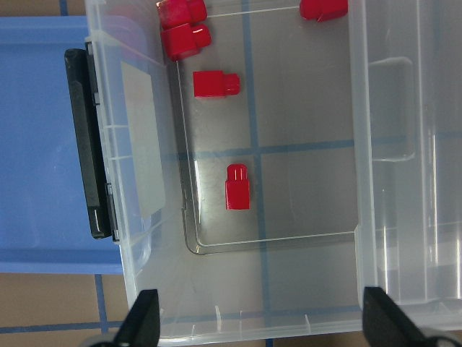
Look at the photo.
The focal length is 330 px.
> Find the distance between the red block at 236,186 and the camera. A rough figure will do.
I'd estimate 43 cm.
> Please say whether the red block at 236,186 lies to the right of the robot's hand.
no
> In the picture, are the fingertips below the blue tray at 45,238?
Yes.
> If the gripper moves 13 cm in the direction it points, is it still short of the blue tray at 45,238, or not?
yes
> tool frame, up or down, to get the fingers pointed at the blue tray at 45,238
Go down.
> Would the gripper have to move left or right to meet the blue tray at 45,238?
left
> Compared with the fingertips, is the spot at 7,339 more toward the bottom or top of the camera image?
The spot at 7,339 is closer to the bottom edge than the fingertips.
